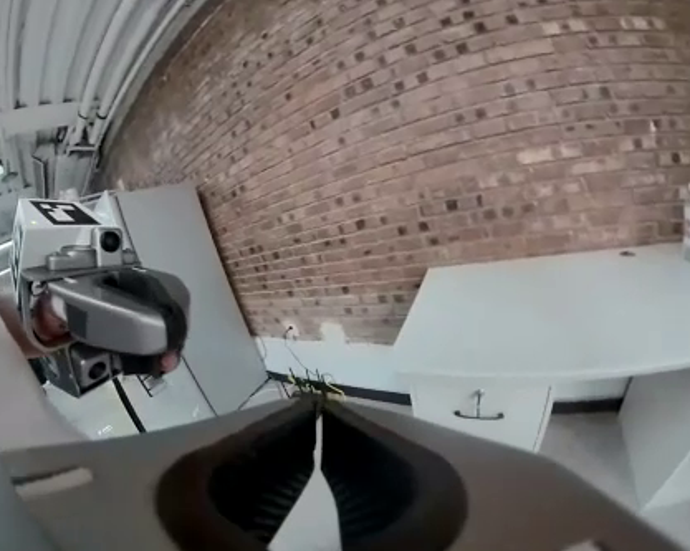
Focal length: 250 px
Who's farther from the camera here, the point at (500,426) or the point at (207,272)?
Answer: point at (207,272)
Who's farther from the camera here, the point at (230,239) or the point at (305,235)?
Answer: point at (230,239)
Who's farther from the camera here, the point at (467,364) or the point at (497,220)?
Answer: point at (497,220)
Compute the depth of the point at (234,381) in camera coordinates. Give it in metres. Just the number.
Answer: 1.49
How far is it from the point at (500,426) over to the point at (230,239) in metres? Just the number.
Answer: 1.59
